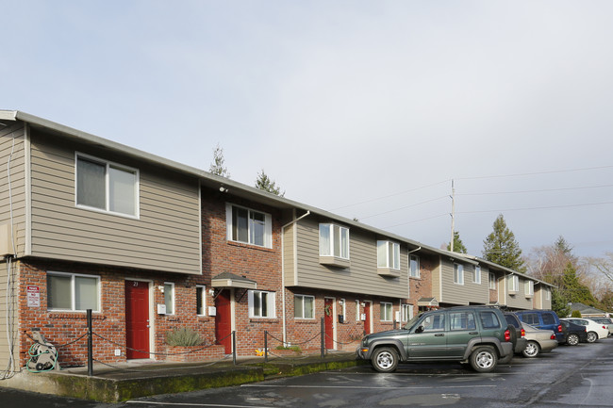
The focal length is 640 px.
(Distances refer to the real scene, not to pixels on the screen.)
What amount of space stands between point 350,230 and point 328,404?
635 inches

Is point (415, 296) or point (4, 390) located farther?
point (415, 296)

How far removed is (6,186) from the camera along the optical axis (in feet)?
45.9

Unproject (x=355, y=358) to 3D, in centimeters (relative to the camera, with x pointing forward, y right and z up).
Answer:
(2045, 155, -493)

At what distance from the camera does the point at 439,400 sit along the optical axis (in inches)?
469

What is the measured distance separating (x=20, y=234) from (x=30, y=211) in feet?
1.71

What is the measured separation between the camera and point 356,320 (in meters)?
28.5

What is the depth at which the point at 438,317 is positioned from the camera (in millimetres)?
18016

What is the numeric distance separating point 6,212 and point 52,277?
5.72 feet

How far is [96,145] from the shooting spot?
15.0 metres

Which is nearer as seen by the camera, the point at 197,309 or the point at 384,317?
the point at 197,309

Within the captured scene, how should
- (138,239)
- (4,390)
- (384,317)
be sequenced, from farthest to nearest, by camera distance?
(384,317) → (138,239) → (4,390)

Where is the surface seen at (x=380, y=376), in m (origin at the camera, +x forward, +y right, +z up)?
(16.81, 1.94, -4.53)

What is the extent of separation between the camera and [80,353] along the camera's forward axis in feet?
47.9

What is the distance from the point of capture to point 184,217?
17.8 metres

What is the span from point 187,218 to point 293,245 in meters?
6.17

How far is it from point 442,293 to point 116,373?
89.7 ft

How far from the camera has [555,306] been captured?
2864 inches

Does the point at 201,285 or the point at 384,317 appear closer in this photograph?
the point at 201,285

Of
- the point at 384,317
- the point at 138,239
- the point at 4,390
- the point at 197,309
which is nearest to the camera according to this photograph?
the point at 4,390

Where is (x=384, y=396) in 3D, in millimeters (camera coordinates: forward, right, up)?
(12664, 1537, -3800)

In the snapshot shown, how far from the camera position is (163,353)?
15.5m

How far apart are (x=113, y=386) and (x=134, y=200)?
586cm
